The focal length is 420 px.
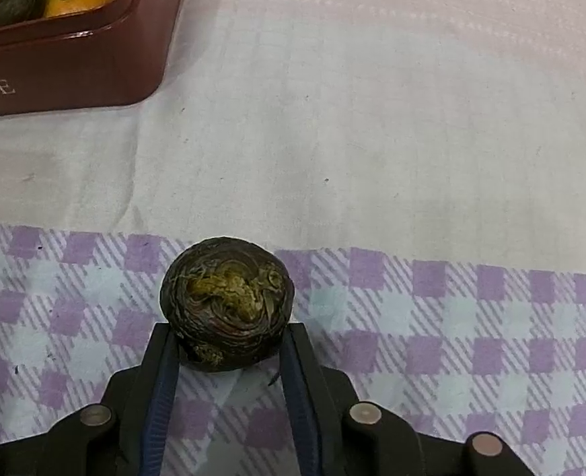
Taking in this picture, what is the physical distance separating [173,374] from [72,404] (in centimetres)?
4.5

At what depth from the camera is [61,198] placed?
0.460 feet

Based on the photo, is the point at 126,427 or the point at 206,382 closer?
the point at 126,427

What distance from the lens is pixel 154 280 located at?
0.433ft

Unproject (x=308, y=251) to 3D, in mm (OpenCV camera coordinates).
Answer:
(5, 4, 140)

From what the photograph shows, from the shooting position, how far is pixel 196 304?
109 millimetres

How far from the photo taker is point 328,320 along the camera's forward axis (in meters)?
0.133

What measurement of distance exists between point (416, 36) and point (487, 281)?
118 millimetres

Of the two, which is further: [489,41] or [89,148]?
[489,41]

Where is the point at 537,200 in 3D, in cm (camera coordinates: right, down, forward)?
(10.4, -1.5, 15.4)

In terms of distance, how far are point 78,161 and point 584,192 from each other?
0.221 metres

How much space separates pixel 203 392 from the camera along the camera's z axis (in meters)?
0.121

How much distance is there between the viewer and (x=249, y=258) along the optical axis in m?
0.117

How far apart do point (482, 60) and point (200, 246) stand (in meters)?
0.162

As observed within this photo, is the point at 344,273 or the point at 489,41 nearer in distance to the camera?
the point at 344,273

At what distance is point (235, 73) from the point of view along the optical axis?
16.3 cm

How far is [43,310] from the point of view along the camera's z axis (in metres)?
0.126

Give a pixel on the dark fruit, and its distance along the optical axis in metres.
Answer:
(223, 303), 0.109 metres
